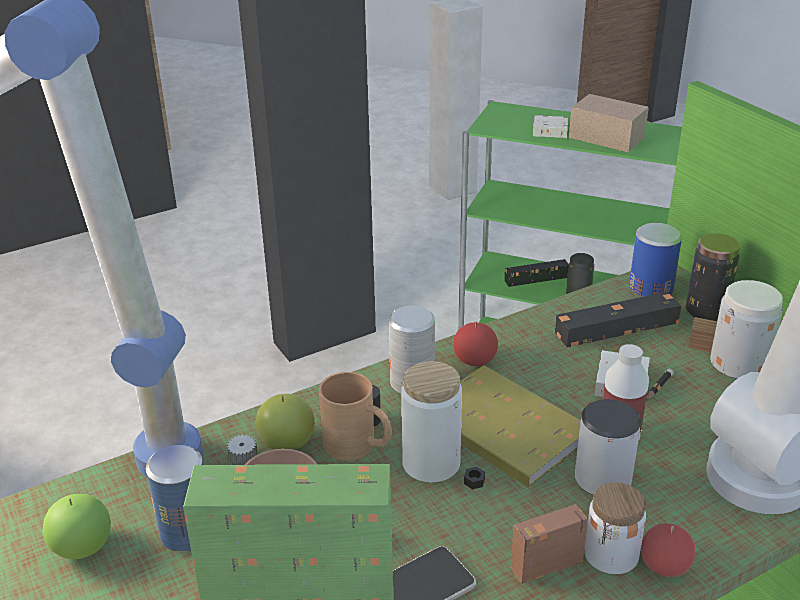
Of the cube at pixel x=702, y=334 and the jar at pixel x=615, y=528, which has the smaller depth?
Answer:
The jar.
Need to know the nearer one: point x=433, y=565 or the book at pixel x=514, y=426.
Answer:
Point x=433, y=565.
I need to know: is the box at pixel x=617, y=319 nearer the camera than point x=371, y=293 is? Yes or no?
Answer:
Yes.
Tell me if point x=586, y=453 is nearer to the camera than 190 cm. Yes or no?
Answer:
Yes.
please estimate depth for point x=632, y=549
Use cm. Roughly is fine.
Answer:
About 116 cm.
